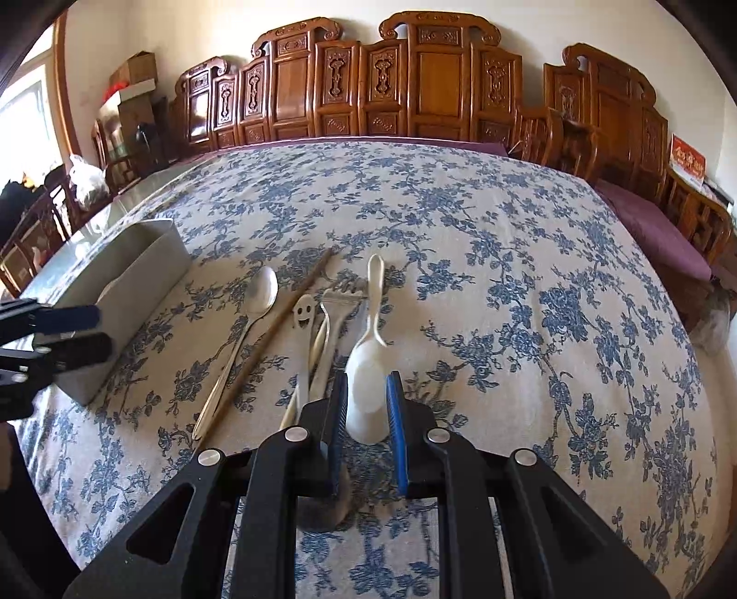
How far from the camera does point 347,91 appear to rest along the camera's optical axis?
3.278 feet

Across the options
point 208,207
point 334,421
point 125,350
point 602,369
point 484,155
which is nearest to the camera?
point 334,421

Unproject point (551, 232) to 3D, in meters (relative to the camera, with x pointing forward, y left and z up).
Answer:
(0.279, -0.222, 0.095)

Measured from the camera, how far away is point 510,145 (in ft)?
2.99

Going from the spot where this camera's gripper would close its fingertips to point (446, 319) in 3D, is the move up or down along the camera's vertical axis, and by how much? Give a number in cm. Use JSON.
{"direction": "up", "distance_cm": 3.1}

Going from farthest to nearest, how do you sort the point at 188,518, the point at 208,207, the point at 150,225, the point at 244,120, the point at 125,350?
the point at 244,120 > the point at 208,207 > the point at 150,225 > the point at 125,350 > the point at 188,518

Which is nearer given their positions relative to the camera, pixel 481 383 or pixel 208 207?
pixel 481 383

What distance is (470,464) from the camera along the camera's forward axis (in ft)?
0.21

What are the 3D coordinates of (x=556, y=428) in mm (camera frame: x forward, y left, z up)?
(133, -114, -71)

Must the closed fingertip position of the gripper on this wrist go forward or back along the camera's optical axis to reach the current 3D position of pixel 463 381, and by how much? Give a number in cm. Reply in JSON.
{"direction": "forward", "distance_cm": 3.3}

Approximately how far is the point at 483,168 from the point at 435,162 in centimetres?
8.7

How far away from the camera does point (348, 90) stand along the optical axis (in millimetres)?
996

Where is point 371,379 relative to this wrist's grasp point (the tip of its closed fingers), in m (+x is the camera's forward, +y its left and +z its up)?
(0.022, -0.001, -0.001)

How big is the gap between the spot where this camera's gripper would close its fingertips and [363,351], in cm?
3.7

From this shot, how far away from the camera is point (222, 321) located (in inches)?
8.20

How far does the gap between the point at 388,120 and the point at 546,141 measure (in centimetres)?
76.2

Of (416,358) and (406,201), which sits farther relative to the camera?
(406,201)

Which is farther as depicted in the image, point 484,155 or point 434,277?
point 484,155

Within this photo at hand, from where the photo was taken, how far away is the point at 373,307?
7.82 inches

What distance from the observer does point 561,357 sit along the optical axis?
6.56 inches

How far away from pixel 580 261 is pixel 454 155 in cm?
35.0

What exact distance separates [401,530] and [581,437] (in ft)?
0.40

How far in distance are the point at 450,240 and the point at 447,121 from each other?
1.03 metres

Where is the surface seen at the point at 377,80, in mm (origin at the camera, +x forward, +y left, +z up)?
(939, -48, 1007)

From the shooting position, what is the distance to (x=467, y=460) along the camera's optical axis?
0.220ft

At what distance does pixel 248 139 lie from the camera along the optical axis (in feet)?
4.12

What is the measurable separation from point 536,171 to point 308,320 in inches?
21.05
